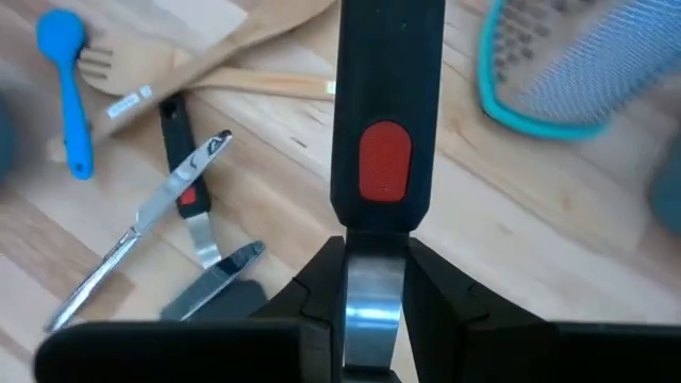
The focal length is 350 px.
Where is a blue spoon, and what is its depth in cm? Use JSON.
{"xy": [60, 28], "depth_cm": 32.9}
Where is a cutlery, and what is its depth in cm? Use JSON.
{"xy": [278, 15], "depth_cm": 33.1}
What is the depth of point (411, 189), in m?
0.08
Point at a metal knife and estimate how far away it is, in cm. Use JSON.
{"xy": [193, 166], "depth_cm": 27.5}
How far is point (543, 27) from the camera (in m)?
0.24
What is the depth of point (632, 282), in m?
0.29
